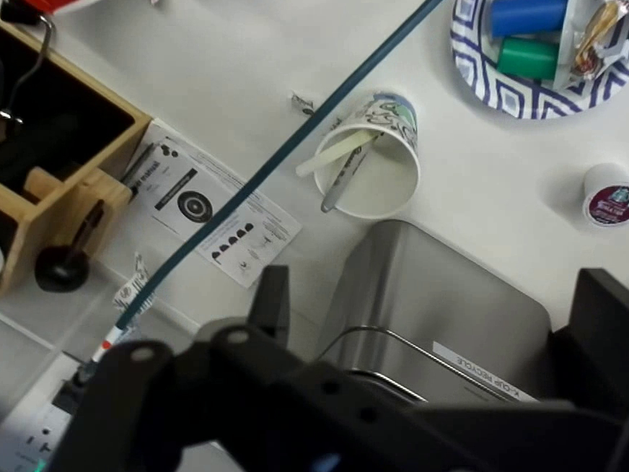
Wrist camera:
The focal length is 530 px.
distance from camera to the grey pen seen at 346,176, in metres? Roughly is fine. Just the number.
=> 0.45
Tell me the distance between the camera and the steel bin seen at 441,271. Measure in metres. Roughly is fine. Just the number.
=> 0.53
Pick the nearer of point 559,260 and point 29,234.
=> point 29,234
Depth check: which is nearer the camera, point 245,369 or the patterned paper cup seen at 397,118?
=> point 245,369
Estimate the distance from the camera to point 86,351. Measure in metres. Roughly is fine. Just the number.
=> 0.56
